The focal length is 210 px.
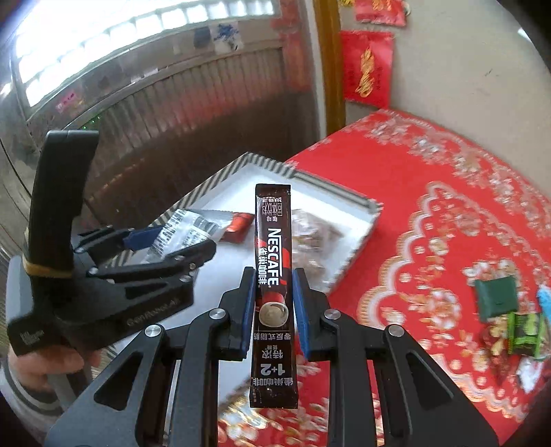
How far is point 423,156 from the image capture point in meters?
0.325

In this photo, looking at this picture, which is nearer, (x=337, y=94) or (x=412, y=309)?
(x=412, y=309)

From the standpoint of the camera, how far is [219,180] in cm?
31.2

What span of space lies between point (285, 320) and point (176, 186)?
46.3 cm

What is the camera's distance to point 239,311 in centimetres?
8.1

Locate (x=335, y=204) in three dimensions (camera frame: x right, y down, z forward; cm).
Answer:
(7.9, -2.6, 26.1)

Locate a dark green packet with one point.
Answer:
(496, 295)

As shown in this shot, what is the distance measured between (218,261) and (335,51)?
69.5 centimetres

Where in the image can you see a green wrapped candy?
[527, 333]

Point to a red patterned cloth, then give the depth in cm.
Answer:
[447, 206], 23.9 cm

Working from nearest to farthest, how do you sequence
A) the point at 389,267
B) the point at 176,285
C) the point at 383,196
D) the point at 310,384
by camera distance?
1. the point at 176,285
2. the point at 310,384
3. the point at 389,267
4. the point at 383,196

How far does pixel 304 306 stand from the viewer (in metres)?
0.082

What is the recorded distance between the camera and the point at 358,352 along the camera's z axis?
54 millimetres

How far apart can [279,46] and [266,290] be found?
23.75 inches

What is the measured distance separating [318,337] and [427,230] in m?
0.243

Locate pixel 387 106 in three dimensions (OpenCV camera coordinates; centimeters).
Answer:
(34.8, -35.8, 49.9)

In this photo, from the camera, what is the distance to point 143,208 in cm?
43.2

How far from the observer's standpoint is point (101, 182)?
0.329 metres

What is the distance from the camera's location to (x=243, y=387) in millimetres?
130

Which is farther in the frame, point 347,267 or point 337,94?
point 337,94

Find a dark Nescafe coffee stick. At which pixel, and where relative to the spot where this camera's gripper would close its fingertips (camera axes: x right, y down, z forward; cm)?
(273,247), offset (-0.1, -2.3, -0.4)
